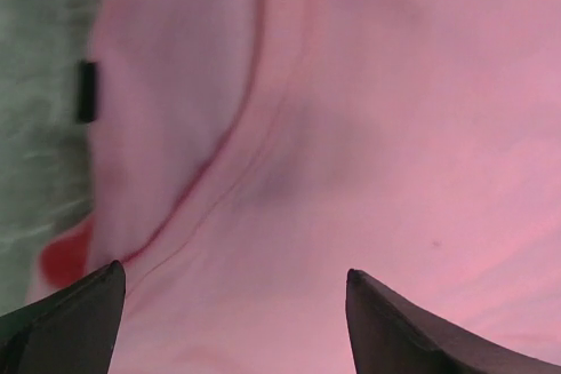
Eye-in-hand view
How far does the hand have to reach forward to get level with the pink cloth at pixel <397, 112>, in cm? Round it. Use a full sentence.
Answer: The approach depth from the fingertips to the pink cloth at pixel <397, 112> is about 7 cm.
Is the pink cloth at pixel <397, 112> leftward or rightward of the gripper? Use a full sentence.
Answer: With respect to the fingers, the pink cloth at pixel <397, 112> is located on the right.
